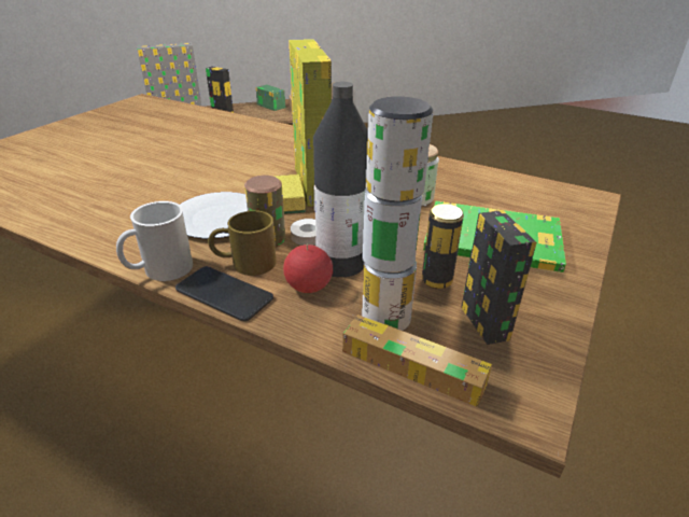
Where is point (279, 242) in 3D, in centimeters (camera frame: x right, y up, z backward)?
(-12.0, 2.9, -92.5)

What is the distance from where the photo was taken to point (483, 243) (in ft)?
2.269

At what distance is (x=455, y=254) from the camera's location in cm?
79.9

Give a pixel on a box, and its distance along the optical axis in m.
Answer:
(417, 359), 0.648 m

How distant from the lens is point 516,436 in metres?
0.596

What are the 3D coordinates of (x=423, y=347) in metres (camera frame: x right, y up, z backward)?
(0.105, -0.118, -0.666)

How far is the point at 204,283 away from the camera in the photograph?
82.3cm

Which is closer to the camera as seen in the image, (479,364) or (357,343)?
(479,364)

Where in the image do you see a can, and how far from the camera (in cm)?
(390, 234), 64.0 cm

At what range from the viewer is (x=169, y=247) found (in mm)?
811

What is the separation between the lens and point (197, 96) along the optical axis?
197.4 cm

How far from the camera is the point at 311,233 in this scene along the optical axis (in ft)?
3.073

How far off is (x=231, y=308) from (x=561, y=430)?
19.08 inches

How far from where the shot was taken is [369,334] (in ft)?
2.247

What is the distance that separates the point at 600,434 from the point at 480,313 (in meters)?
1.286

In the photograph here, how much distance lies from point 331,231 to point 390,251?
0.176 m

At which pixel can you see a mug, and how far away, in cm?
(251, 246), 82.3 cm

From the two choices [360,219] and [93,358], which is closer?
[360,219]

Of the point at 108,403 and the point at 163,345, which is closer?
the point at 108,403

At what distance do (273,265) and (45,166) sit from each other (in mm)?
732
